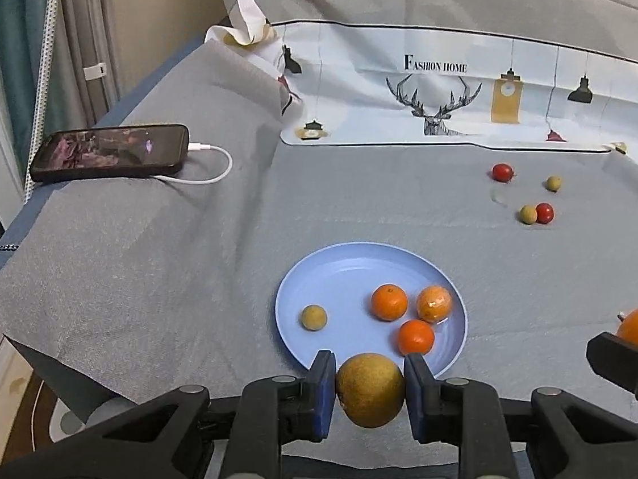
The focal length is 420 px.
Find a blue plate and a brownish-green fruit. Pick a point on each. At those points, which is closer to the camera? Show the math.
Blue plate: pixel (338, 277), depth ≈ 47.5 cm
Brownish-green fruit: pixel (370, 380), depth ≈ 12.5 cm
Depths: 12.5 < 47.5
Closer: brownish-green fruit
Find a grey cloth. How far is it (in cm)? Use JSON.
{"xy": [145, 285], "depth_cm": 28.8}
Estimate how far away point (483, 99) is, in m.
0.784
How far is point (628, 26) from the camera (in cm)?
66.9
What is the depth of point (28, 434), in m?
0.653
